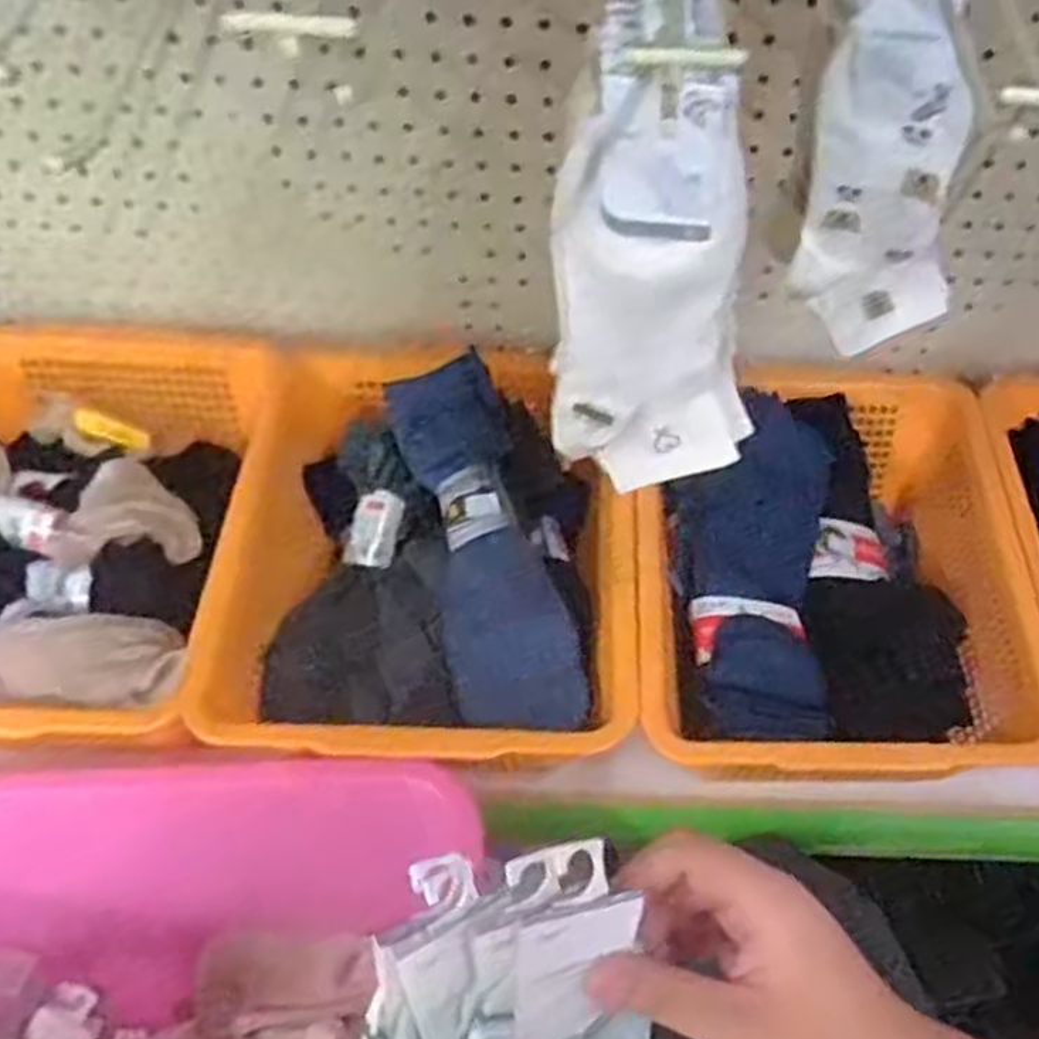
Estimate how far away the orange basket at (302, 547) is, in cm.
77.1
